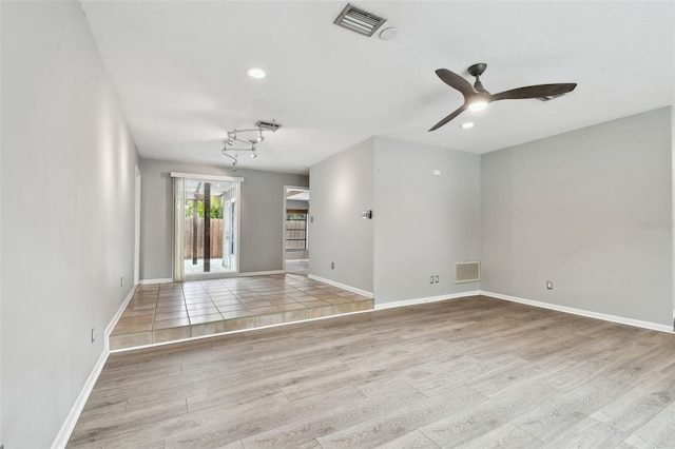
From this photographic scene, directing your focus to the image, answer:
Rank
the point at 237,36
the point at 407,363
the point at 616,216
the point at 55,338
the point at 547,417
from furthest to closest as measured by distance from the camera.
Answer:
the point at 616,216 > the point at 407,363 > the point at 237,36 > the point at 547,417 > the point at 55,338

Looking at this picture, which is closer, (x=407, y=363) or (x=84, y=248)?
(x=84, y=248)

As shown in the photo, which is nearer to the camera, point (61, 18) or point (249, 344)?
point (61, 18)

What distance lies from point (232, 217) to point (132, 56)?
480 centimetres

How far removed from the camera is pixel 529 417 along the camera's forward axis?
1.93 metres

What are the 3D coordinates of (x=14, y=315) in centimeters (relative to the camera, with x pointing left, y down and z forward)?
(124, 35, 119)

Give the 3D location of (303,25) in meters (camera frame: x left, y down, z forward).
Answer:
(0.24, -1.39, 2.16)

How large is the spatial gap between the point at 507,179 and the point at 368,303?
3.17m

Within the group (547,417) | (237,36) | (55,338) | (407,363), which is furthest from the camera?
(407,363)

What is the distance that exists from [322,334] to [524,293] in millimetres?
3501

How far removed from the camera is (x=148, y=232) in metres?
6.02

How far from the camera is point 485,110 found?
3.63 meters

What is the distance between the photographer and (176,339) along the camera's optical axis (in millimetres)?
3205

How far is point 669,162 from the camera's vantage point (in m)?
3.51

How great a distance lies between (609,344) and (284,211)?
598cm

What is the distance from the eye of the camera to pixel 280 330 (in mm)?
3574

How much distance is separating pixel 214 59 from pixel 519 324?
439 centimetres

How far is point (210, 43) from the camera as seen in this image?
7.74ft

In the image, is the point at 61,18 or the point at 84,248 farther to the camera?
the point at 84,248

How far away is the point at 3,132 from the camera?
1108 mm

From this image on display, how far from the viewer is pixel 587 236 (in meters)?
4.19

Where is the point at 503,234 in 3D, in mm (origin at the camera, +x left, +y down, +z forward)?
(-2822, 170, 5250)

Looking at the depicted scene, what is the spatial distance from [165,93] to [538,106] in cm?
411
